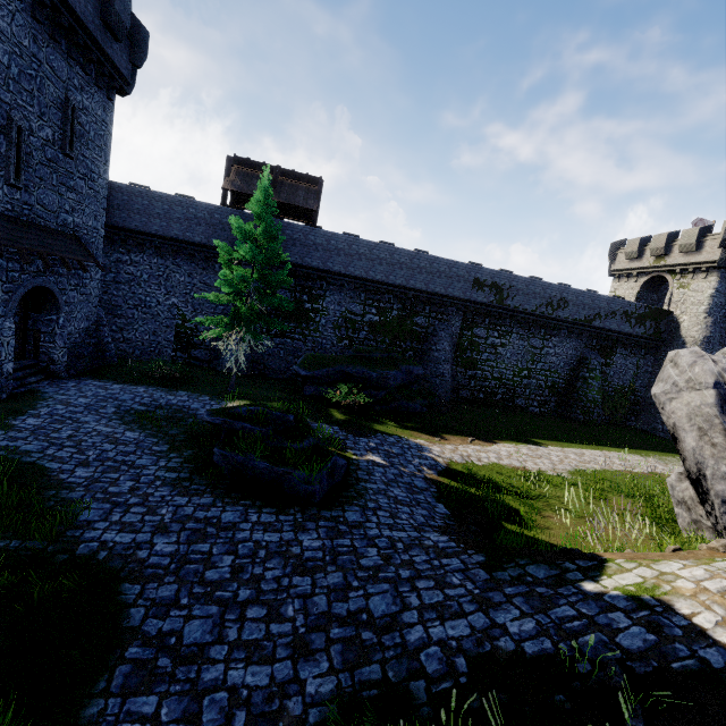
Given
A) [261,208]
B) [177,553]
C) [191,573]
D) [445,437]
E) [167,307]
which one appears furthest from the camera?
[167,307]

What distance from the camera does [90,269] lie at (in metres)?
18.0

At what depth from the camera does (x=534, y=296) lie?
92.0ft

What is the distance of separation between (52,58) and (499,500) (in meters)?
22.5

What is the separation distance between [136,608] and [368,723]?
3.83 meters

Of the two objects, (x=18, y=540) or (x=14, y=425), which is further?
(x=14, y=425)

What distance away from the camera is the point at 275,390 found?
21281 mm

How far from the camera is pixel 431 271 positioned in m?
26.2

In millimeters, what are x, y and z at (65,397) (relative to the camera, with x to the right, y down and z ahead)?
(-11414, 1326, 13914)

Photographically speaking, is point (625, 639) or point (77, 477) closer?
point (625, 639)

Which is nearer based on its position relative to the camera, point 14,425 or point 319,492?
point 319,492

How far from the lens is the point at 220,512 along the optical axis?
8.22 meters

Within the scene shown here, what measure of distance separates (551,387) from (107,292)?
33484 millimetres

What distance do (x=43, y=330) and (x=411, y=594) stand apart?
739 inches

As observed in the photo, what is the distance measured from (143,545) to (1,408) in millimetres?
9284

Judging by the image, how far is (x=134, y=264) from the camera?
2316 cm

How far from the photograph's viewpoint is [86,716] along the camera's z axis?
4176 mm

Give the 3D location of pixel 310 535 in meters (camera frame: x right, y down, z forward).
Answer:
(-1.12, 3.67, 7.71)

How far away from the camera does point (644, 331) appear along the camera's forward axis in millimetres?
30406

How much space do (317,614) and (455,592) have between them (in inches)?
90.3

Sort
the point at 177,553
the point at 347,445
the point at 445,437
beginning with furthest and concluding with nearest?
the point at 445,437 > the point at 347,445 > the point at 177,553

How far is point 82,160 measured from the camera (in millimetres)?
16031

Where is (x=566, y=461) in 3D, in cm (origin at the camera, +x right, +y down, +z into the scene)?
(980, 472, 1747)
